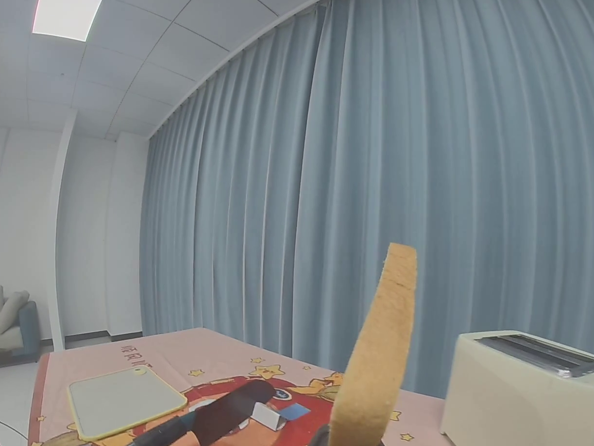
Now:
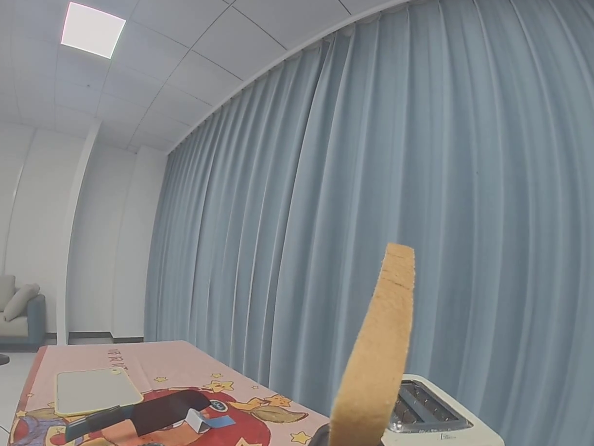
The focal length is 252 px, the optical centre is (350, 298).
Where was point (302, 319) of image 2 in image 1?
[324, 295]
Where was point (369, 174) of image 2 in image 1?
[389, 140]
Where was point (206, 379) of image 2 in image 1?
[248, 366]
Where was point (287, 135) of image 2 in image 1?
[288, 105]
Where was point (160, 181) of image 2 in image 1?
[143, 169]
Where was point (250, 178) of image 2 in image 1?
[250, 153]
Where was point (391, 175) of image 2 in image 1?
[412, 140]
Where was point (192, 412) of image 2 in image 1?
[259, 406]
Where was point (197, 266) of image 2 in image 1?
[196, 251]
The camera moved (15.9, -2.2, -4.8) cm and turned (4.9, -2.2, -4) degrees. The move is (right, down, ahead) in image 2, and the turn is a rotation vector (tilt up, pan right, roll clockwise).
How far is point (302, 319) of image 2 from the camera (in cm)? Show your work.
In image 1: (324, 295)
Lens distortion: small
Corrected for the turn = (324, 295) rotated by (-4.9, 2.2, 4) degrees = (333, 315)
Parallax in x = 333 − 302 = 31 px
Pixels from centre = 333 − 350 = -17 px
Depth = (focal length × move right − pixels from centre × move ahead) / parallax = (252 × 15.9 − (-17) × (-4.8)) / 31 = (4006.8 − 81.6) / 31 = 3925.2 / 31 = 126.6 cm
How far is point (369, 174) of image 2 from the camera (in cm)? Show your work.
In image 1: (389, 140)
Lens distortion: too large to triangulate
Estimated depth ≈ 104.9 cm
